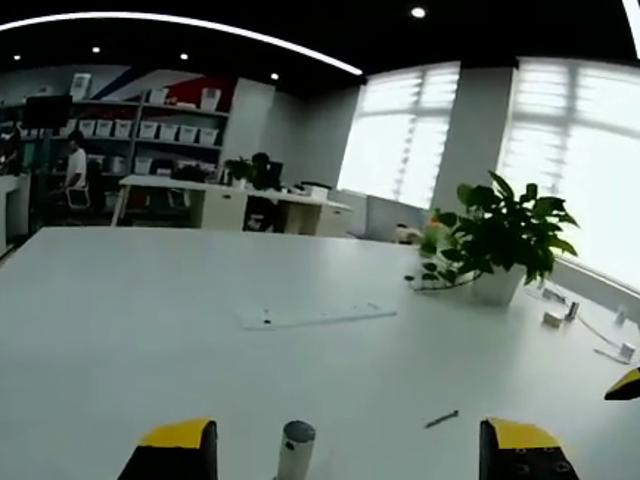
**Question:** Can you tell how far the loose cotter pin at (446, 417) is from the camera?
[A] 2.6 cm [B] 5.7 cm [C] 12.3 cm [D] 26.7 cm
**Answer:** D

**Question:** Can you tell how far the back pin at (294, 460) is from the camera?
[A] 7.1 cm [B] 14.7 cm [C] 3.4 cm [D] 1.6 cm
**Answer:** B

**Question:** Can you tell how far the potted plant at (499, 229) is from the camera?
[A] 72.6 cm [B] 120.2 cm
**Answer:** A

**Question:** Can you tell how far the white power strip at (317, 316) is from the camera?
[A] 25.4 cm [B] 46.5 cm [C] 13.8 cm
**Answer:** B

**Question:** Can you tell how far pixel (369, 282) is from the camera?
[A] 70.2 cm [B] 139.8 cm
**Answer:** A

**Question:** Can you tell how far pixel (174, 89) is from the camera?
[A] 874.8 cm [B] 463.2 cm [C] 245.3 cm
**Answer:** B

